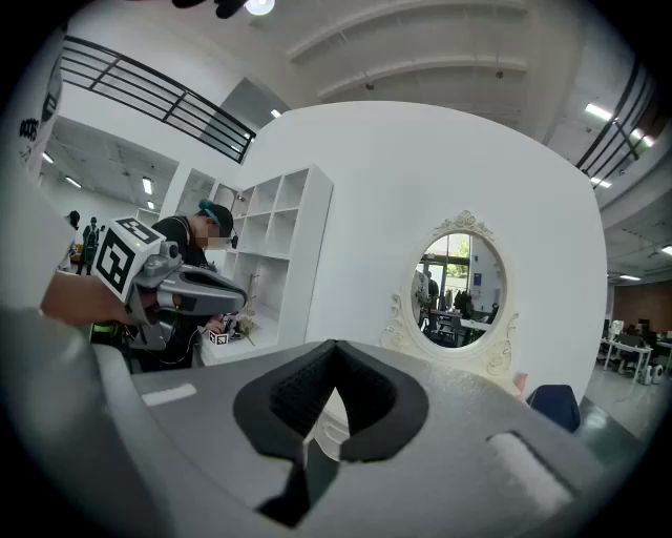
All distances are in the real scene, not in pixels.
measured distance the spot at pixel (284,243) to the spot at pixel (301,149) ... 104.4 centimetres
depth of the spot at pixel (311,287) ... 103.0 centimetres
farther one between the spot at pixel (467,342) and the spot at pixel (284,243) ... the spot at pixel (284,243)
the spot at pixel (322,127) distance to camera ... 127.5 centimetres
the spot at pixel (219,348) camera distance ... 57.9 centimetres
